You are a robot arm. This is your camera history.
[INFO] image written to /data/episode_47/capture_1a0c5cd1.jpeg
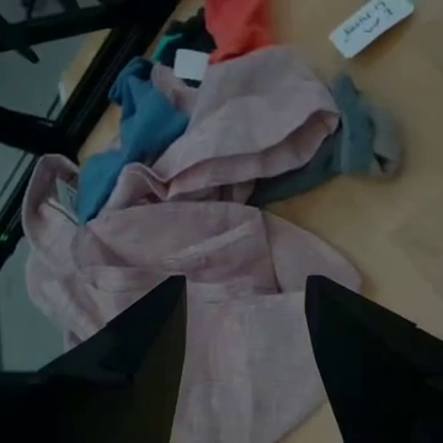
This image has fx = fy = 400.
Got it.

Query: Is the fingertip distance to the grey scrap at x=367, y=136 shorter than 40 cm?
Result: yes
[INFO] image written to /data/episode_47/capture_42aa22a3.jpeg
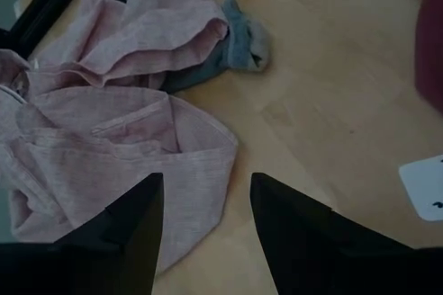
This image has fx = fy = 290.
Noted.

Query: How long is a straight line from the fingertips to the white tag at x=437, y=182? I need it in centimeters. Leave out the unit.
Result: 15.8
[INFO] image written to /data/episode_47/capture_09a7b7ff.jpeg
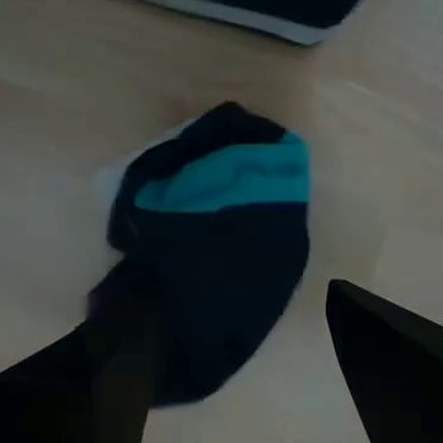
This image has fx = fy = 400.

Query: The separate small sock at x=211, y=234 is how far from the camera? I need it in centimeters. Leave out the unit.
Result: 13.5
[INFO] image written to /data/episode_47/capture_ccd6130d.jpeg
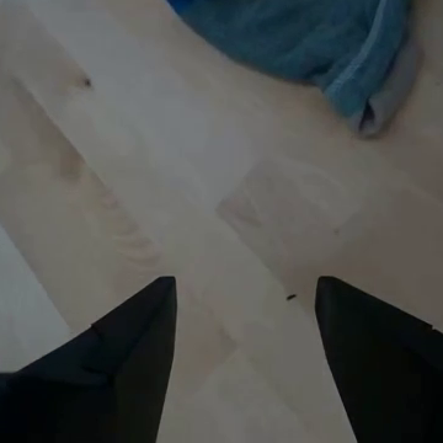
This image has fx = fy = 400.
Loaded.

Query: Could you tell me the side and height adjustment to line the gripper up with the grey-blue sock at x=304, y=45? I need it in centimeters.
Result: right 4.1, then up 7.0
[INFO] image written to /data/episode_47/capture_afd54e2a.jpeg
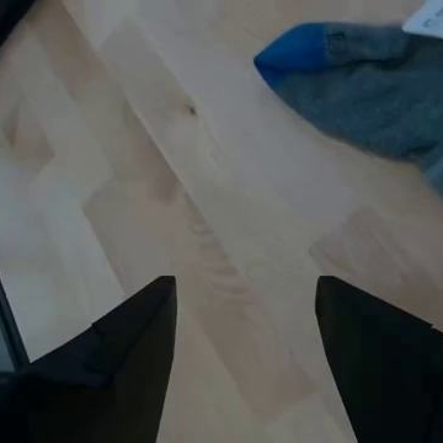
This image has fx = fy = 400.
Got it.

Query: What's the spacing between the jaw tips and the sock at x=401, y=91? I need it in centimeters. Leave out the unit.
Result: 17.2
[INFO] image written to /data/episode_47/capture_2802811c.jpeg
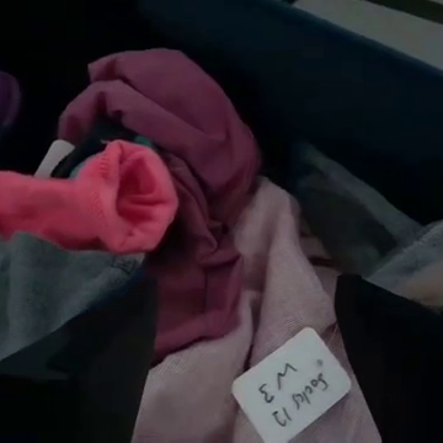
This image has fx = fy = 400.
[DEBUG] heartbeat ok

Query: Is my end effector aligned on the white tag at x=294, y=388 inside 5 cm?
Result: no
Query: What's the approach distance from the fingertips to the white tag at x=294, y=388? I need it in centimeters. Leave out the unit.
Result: 4.7
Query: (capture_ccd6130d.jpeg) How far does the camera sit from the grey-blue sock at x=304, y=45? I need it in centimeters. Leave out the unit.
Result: 21.3
